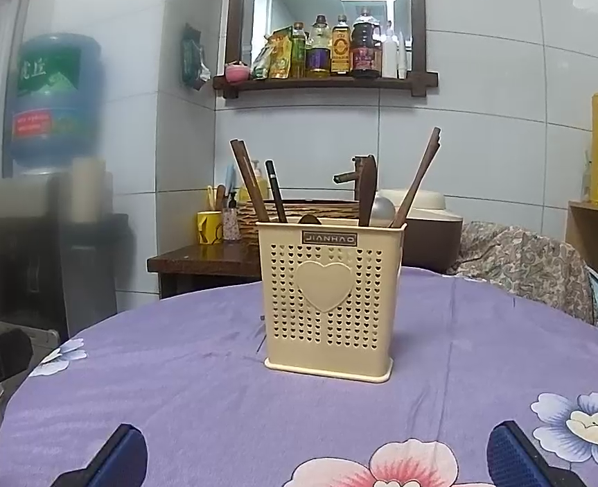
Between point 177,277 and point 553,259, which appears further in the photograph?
point 177,277

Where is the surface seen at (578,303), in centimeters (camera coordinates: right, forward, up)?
(69.1, 88.7, -12.7)

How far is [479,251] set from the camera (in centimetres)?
102.9

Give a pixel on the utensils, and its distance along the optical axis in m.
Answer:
(254,190), 0.420 m

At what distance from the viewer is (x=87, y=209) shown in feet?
3.269

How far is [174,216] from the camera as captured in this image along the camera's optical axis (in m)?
1.286

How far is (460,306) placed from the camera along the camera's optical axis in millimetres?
638

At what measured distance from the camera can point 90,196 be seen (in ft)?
3.262

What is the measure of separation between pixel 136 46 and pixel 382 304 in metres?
1.135

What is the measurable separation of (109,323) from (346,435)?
1.337 ft

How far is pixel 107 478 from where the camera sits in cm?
7.9

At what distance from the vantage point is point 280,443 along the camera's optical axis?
30.2 cm

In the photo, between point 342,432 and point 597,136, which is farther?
point 597,136

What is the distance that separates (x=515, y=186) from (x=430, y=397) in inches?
46.85

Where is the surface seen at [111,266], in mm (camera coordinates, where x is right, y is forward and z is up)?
(-568, 1209, -57)

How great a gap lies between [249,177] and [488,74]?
123.9 centimetres

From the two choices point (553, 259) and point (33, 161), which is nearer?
point (553, 259)

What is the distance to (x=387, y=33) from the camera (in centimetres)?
129.0
